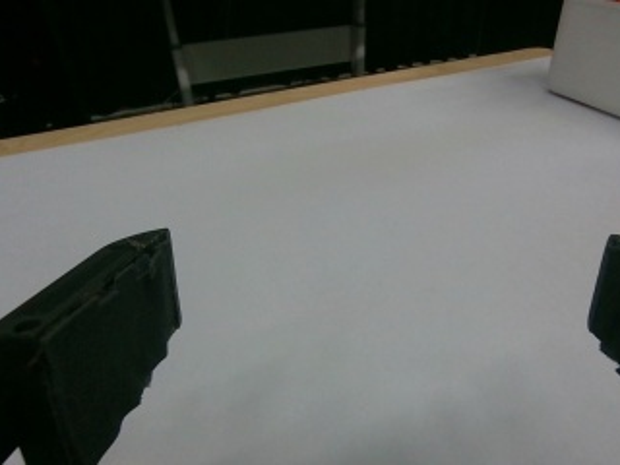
need distance pixel column 440, row 340 to pixel column 216, row 202
Report lengths in mm. No need to be exact. Answer: 175 millimeters
Camera-to-pixel column 111, row 400 range? Report lengths in mm. No need to be exact. Answer: 70 millimeters
Between pixel column 357, row 24 and pixel column 440, row 340, what's closest to the camera? Answer: pixel column 440, row 340
Measure how much further back pixel column 216, row 202 is relative to pixel column 103, row 417. Report lengths in mm. No need to be exact. Answer: 224 millimeters
Estimate the distance between the camera and pixel column 388, row 291. Report lengths in mm. No need to be exact. Answer: 217 millimeters
